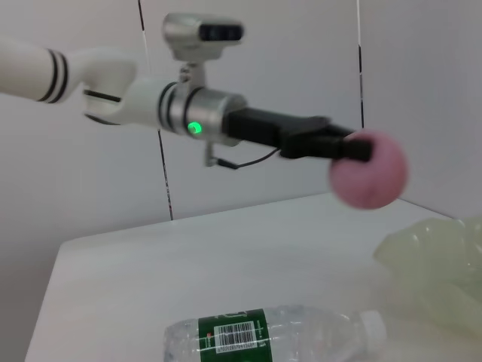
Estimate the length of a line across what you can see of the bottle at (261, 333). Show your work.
Real size ≈ 17.7 cm
Edges: (164, 333), (385, 333)
Size in the image = 385 − 164 = 221 px
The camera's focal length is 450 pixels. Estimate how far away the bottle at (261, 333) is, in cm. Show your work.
Depth = focal length × real size ÷ size in the image = 450 × 17.7 ÷ 221 = 36.0 cm
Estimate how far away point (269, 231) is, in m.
0.743
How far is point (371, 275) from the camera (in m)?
0.553
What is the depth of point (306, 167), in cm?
91.0
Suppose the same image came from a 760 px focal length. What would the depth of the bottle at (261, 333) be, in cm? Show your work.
Depth = focal length × real size ÷ size in the image = 760 × 17.7 ÷ 221 = 60.9 cm
